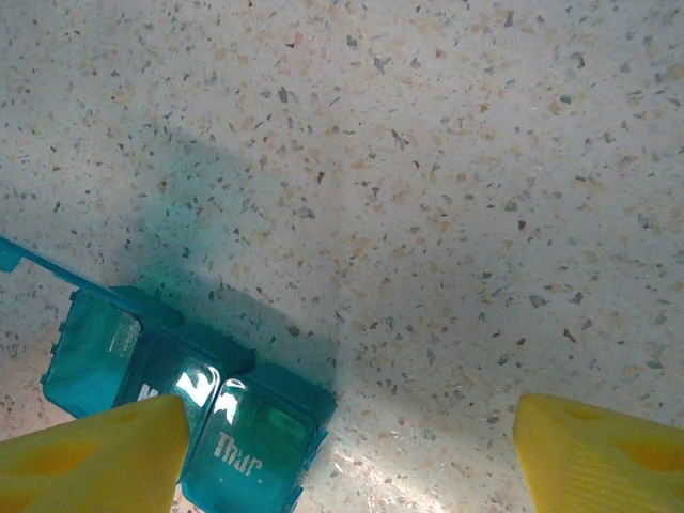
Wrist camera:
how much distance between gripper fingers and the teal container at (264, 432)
Estimated at 1.2 in.
